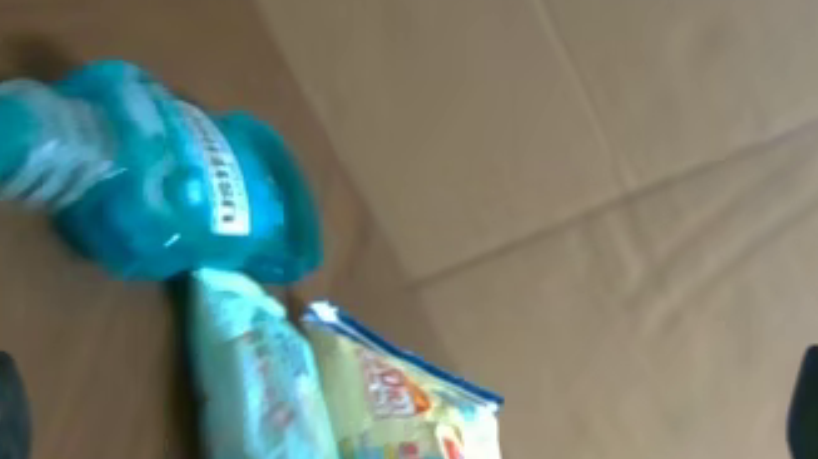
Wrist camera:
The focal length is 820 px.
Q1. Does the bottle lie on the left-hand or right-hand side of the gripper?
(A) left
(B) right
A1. A

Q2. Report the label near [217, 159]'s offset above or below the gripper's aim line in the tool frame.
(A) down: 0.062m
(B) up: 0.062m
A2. A

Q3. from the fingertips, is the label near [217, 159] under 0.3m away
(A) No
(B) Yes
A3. B

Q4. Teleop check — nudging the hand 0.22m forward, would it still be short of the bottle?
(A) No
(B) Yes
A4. A

